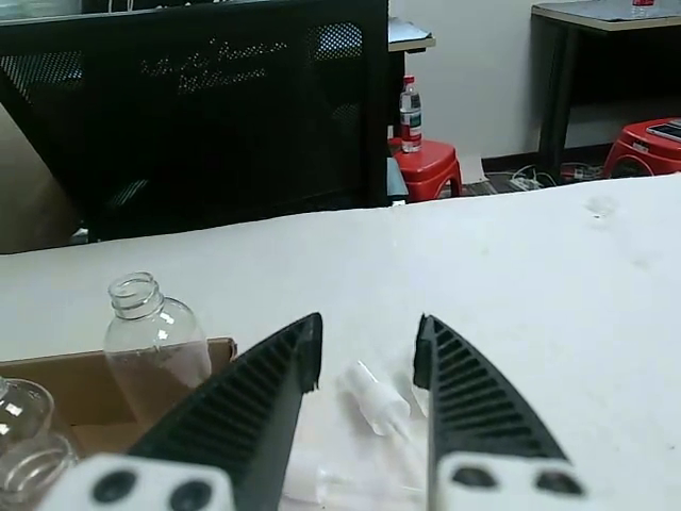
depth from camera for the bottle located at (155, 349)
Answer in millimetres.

205 mm

